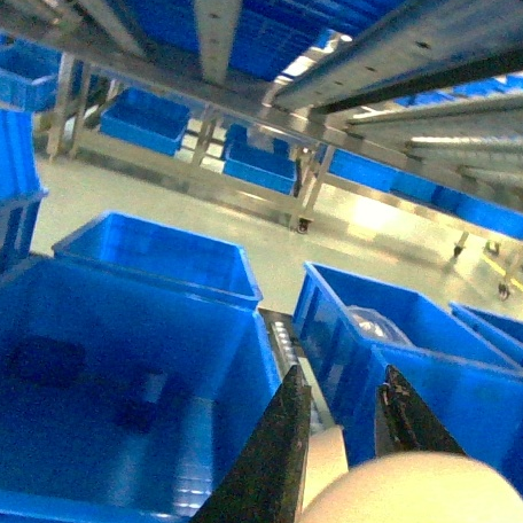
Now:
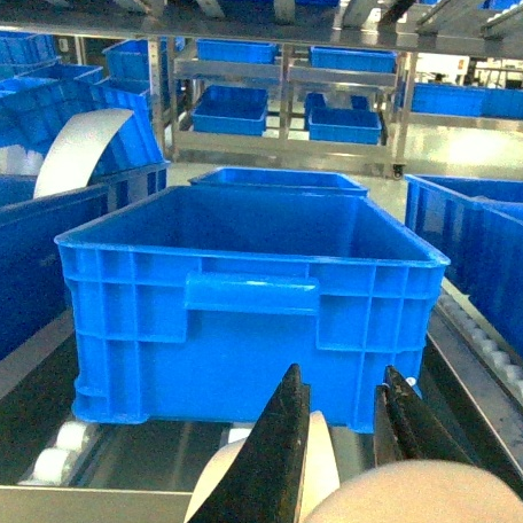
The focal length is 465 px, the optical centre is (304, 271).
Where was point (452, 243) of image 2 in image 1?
[334, 366]
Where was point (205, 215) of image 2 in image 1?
[63, 292]
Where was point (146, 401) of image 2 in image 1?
out of view
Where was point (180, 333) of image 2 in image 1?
out of view
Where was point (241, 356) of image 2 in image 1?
out of view
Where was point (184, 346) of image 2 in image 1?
out of view
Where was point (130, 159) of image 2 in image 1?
out of view
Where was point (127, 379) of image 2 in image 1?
out of view
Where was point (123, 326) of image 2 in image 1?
out of view
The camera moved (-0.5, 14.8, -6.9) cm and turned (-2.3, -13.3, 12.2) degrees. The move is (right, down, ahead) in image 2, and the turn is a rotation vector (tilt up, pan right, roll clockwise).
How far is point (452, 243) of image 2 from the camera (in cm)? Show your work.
Match in image 1: (334, 366)
Lens distortion: small
With the camera's turn undone = (334, 366) rotated by (2.3, 13.3, -12.2) degrees = (463, 330)
Disparity in y = 330 - 243 = 87 px
Pixels from centre = 330 - 271 = 59 px
Depth = (focal length * move down - pixels from centre * move ahead) / disparity = (465 * 14.8 - 59 * (-6.9)) / 87 = (6882 - (-407.1)) / 87 = 7289.1 / 87 = 83.8 cm
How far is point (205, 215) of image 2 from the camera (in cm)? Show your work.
Match in image 1: (63, 292)
Lens distortion: small
With the camera's turn undone = (63, 292) rotated by (2.3, 13.3, -12.2) degrees = (194, 308)
Disparity in y = 308 - 215 = 93 px
Pixels from centre = 308 - 271 = 37 px
Depth = (focal length * move down - pixels from centre * move ahead) / disparity = (465 * 14.8 - 37 * (-6.9)) / 93 = (6882 - (-255.3)) / 93 = 7137.3 / 93 = 76.7 cm
